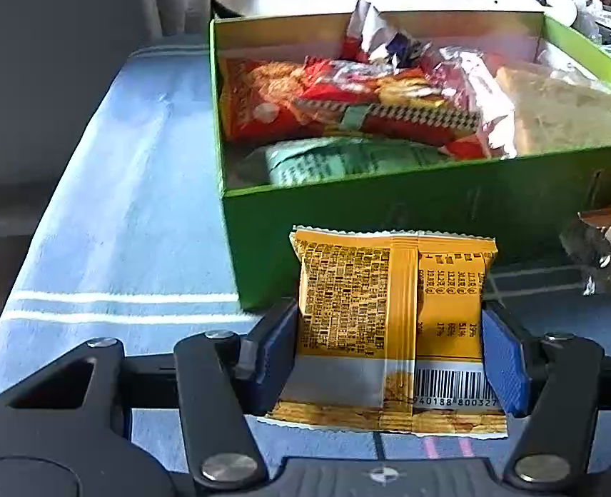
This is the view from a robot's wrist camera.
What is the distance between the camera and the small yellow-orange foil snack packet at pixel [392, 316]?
Maybe 13.5 cm.

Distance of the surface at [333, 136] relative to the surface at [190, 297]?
My estimate is 10.7 cm.

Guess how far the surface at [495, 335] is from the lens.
Close to 11.9 cm.

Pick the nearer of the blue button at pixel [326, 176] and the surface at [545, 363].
I can't spot any blue button.

